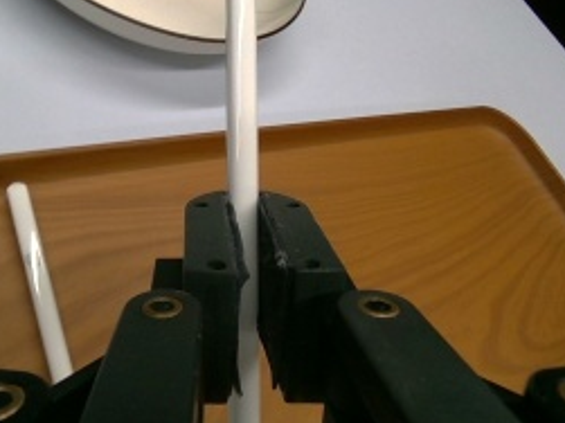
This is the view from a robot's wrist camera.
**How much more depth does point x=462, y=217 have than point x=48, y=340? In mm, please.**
156

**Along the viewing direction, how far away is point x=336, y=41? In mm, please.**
342

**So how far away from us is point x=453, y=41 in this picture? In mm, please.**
430

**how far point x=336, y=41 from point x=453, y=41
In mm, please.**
137

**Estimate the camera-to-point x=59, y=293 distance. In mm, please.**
161

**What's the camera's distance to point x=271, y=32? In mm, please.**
255

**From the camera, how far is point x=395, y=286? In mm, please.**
247

